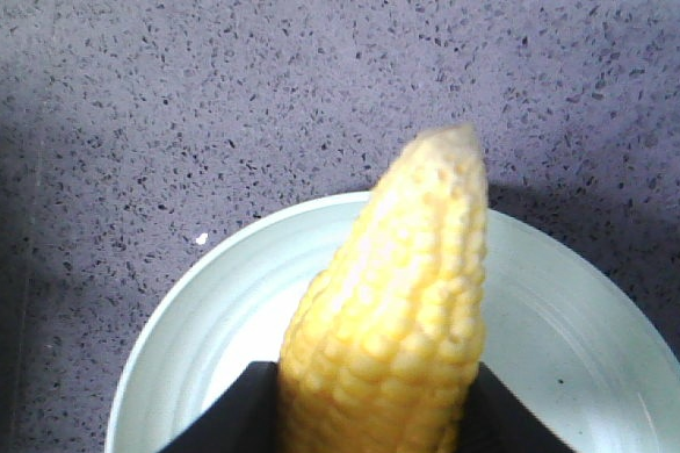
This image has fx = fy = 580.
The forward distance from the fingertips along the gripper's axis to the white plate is 5 cm.
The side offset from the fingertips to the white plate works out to 6 cm right.
